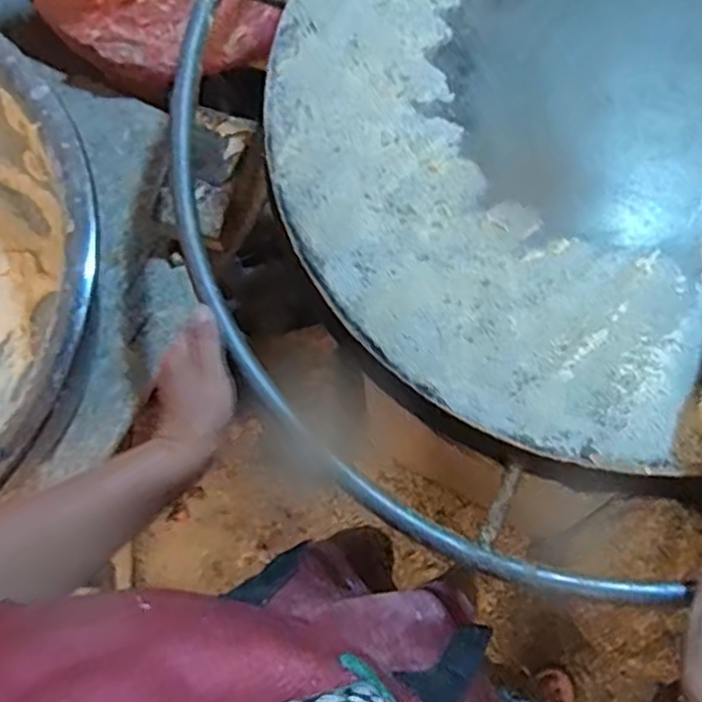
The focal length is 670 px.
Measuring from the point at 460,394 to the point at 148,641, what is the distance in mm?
291

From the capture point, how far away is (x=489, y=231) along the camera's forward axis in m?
0.524

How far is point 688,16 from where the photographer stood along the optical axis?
54.9cm

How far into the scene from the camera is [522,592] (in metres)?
1.212

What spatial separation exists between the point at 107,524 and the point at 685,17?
61.6 cm

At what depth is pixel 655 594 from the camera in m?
0.454

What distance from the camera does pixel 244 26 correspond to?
817 millimetres

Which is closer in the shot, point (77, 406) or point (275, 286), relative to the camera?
point (77, 406)

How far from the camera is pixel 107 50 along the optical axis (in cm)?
83.4

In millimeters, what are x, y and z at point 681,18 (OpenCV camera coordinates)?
(292, -291, 550)

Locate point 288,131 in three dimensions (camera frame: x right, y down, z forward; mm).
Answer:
(-45, -182, 579)

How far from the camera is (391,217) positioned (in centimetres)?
54.3

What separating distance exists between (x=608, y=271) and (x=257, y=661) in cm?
38.3

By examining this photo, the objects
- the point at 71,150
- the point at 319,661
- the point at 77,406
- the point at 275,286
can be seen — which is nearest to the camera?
the point at 319,661

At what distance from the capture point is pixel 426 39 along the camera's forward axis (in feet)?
1.926

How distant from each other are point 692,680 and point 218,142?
0.699 m

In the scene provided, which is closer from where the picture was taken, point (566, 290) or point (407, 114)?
point (566, 290)

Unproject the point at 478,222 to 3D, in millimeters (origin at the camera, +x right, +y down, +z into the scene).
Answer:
(106, -103, 527)

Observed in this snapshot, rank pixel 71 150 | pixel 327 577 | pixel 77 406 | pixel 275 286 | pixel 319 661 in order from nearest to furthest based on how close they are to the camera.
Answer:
pixel 319 661, pixel 327 577, pixel 71 150, pixel 77 406, pixel 275 286

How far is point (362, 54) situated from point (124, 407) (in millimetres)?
441

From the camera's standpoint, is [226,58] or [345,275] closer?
[345,275]

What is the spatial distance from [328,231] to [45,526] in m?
0.285

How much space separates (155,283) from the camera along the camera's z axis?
2.656 feet
